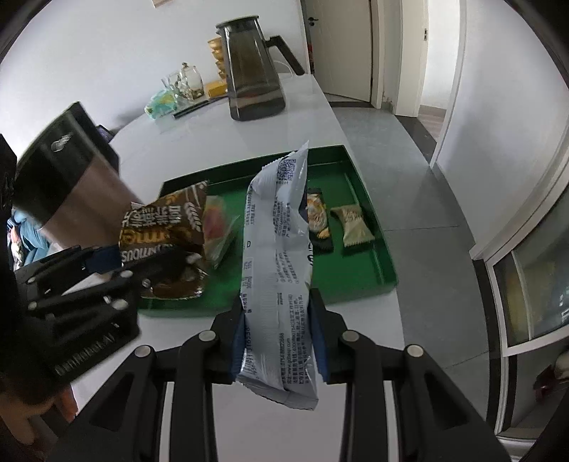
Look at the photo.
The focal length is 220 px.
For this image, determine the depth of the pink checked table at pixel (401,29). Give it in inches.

No pink checked table visible

